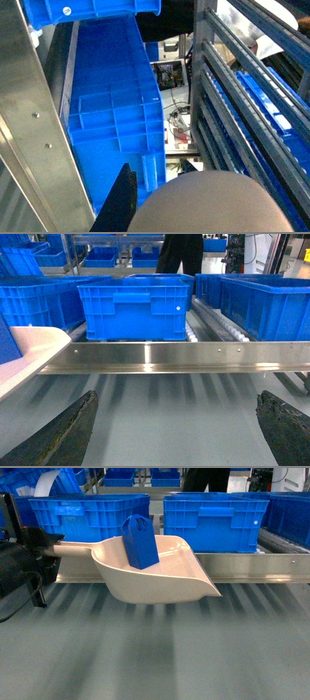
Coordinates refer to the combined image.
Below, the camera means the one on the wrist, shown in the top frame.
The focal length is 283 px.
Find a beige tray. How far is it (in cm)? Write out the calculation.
Position in the image: (213, 226)
Edge pixels: (132, 219), (287, 219)
Size in pixels = 287 - 132 = 155 px
True size ≈ 4.0 cm
Distance = focal length * true size / size in pixels = 283 * 4.0 / 155 = 7.3 cm
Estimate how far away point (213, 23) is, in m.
1.160
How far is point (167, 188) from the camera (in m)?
0.082
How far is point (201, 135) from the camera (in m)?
1.612
